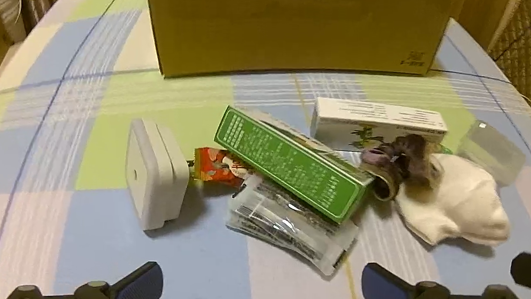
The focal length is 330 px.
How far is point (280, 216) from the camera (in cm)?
21.8
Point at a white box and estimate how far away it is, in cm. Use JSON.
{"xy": [376, 124], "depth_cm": 26.1}
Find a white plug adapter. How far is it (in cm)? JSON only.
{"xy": [154, 176], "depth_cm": 18.7}
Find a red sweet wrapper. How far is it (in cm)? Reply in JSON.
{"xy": [215, 167], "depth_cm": 24.1}
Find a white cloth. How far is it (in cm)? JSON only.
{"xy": [459, 206], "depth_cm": 20.9}
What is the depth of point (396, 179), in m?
0.219
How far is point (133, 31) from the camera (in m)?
0.395
